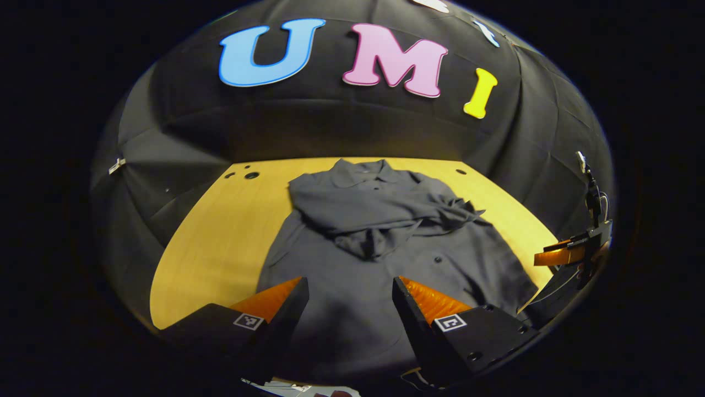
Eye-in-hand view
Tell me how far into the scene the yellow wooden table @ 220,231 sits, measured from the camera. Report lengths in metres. 0.284 metres.
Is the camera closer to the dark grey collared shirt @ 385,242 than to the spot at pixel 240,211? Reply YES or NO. YES.
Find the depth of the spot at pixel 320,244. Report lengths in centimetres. 27.7 centimetres.
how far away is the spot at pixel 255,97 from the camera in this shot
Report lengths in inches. 15.8 inches.
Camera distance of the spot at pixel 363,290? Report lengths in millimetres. 208 millimetres.
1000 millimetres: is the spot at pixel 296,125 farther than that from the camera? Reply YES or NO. NO.
